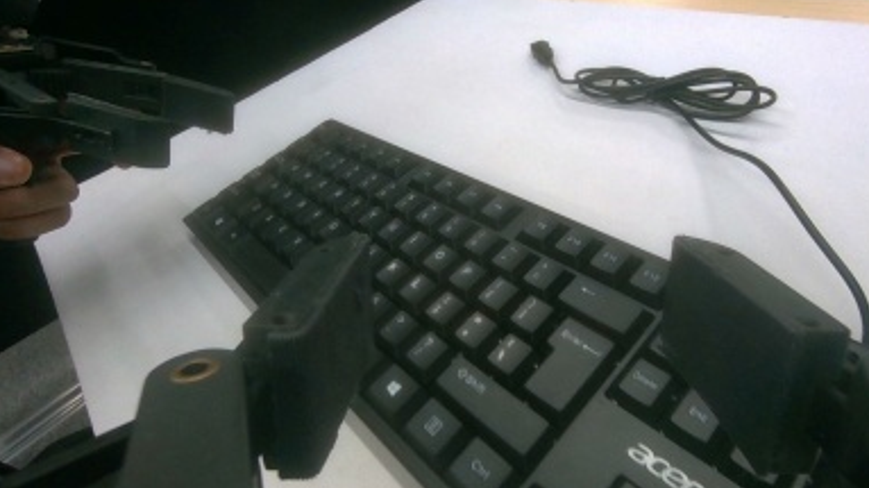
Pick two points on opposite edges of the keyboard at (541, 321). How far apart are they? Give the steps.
Physical size ≈ 12.6 cm
Edges: (396, 454), (627, 243)
Size in pixels = sqrt((627 - 396)^2 + (454 - 243)^2) = 313 px
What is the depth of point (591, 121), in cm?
32.9
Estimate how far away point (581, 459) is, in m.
0.16
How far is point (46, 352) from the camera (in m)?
1.25
